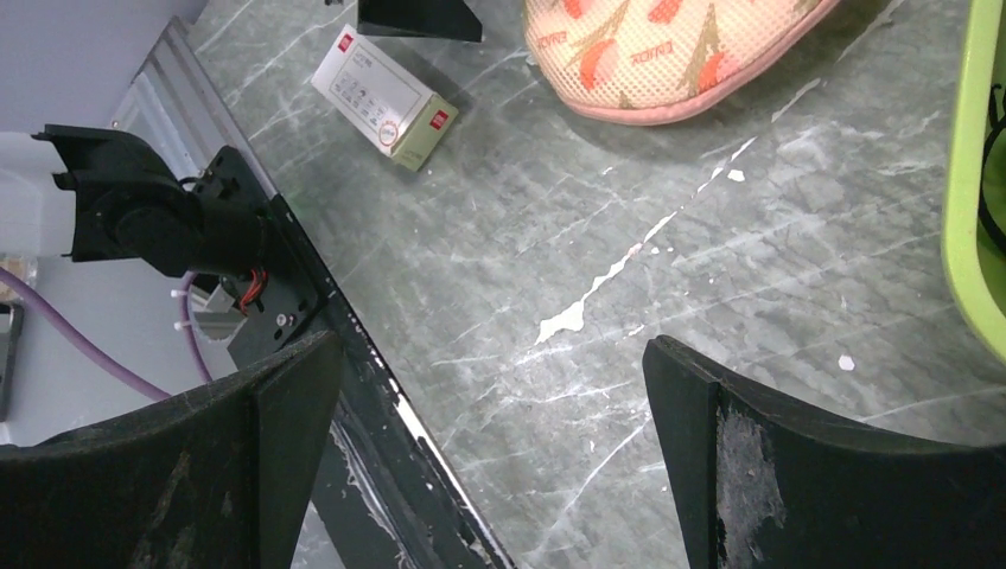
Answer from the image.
How far should the jaws open to grab the small box?
Around 2.1 in
Tell me how far into the scene the small box sits, measured from the camera.
Around 13.8 in
how far away is the small box at pixel 400,113 from the green basket at pixel 973,257
Around 12.3 in
